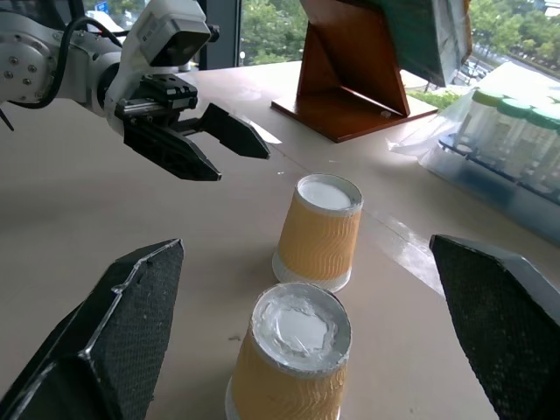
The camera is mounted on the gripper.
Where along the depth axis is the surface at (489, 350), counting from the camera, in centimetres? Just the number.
7.4

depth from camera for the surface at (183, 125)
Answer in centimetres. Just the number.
31.1

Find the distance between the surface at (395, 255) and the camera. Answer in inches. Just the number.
13.9

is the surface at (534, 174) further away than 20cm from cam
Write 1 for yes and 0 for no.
1

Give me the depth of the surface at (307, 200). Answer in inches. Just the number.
10.4

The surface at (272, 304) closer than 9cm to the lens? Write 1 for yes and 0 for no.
0

